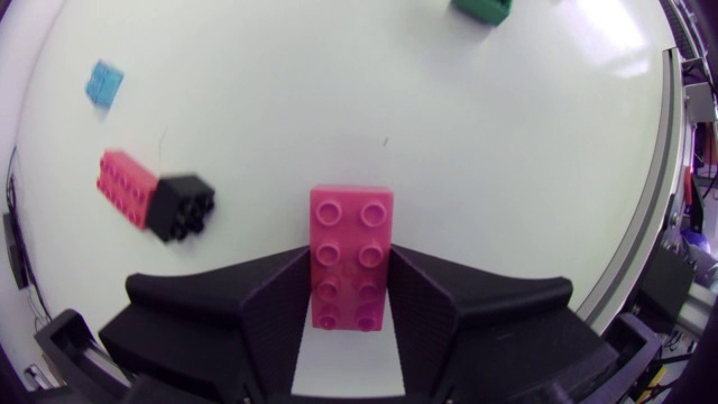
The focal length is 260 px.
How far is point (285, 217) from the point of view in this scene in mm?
129

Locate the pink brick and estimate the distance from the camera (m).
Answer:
[351,225], 0.096 m

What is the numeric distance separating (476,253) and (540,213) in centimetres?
4.9

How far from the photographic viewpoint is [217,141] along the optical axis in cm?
12.9

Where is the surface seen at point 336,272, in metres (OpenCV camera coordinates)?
(-0.004, 0.036, 0.097)

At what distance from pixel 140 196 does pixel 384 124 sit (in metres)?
0.143

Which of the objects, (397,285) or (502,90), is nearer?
(397,285)

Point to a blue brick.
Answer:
[104, 82]

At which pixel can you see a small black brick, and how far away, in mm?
(182, 204), 103 mm

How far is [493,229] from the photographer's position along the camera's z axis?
0.401ft

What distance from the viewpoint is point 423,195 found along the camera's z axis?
124 mm

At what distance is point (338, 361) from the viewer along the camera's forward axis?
134 mm

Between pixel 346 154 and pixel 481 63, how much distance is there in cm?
9.2

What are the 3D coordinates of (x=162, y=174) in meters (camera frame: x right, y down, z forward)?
(-0.119, -0.005, 0.133)

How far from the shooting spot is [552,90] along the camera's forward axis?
114mm

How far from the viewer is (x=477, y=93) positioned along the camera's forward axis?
11.8cm

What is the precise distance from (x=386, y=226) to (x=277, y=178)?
0.063 metres

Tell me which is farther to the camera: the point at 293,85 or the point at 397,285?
the point at 293,85

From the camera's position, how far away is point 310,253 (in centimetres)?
9.6
